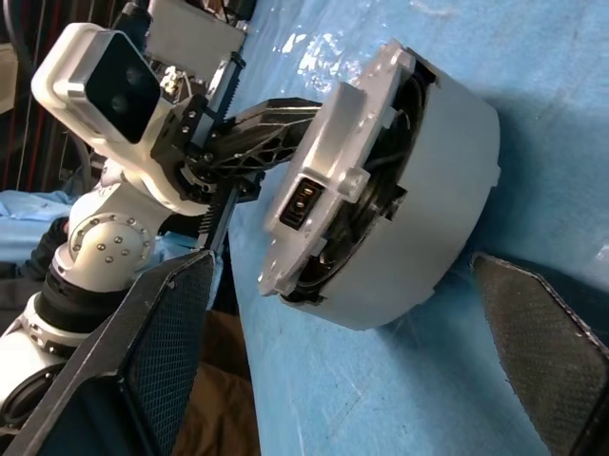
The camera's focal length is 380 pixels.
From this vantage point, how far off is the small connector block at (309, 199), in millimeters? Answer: 100 millimeters.
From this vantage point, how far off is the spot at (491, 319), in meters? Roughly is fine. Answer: 0.09 meters from the camera.
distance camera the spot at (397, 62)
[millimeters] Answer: 93 millimeters, roughly.
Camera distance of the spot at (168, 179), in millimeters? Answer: 202 millimeters.
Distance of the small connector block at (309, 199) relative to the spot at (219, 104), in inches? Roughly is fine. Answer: Best guess: 5 inches.
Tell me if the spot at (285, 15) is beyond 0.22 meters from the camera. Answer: Yes
